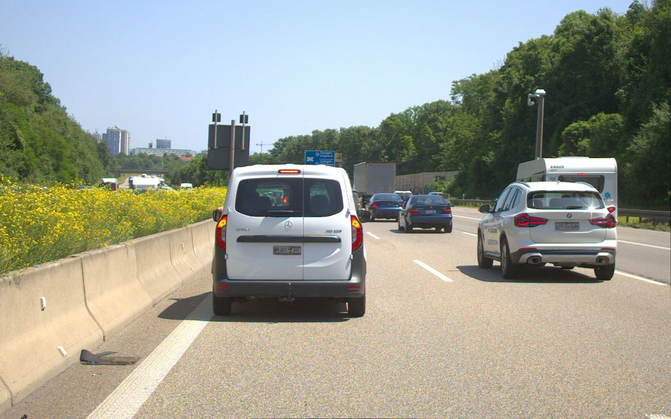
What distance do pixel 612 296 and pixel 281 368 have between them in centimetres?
838

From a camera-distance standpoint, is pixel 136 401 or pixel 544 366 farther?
pixel 544 366

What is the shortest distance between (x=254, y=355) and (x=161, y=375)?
133cm

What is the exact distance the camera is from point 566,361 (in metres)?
10.7

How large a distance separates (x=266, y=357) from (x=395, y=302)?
5564 millimetres

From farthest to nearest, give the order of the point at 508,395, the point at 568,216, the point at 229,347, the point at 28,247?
the point at 568,216 → the point at 229,347 → the point at 28,247 → the point at 508,395

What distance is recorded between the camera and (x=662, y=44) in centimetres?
7796

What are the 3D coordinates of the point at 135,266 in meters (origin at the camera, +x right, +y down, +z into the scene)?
(-2.34, 0.73, 14.20)

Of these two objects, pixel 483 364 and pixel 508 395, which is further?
pixel 483 364

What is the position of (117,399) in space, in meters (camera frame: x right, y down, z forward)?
(-1.53, 1.37, 8.52)

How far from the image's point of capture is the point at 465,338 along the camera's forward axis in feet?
40.3

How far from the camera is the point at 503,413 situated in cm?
815

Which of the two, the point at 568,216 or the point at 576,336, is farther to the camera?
the point at 568,216

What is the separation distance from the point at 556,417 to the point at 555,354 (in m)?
3.11

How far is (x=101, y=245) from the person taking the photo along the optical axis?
482 inches

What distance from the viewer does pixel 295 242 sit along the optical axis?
1313cm

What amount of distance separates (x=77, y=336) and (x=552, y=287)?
10.0 m

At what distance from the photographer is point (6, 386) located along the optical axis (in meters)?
7.94

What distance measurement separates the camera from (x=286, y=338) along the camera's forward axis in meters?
12.1

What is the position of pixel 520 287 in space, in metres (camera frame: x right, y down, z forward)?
(2.91, 1.27, 18.67)

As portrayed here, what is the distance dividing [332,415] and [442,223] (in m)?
34.0

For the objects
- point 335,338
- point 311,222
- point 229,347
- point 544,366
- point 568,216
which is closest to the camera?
point 544,366

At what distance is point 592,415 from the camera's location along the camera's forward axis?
26.7 feet
